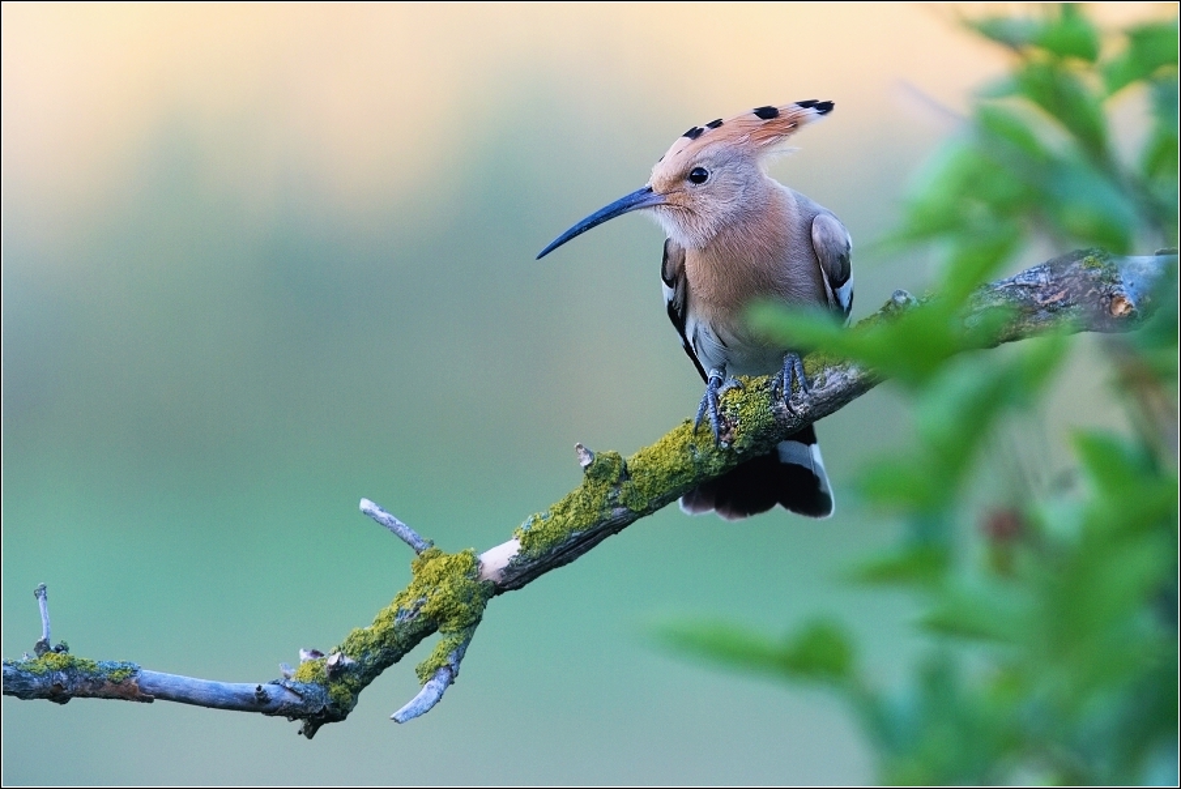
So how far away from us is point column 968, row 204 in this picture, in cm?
37.3 cm
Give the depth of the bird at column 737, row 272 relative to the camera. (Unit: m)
0.724 m
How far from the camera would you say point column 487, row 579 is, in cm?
57.3 cm
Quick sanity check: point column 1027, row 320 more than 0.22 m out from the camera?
Yes
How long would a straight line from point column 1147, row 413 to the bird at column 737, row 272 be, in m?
0.385 m
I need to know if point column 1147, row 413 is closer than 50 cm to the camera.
Yes
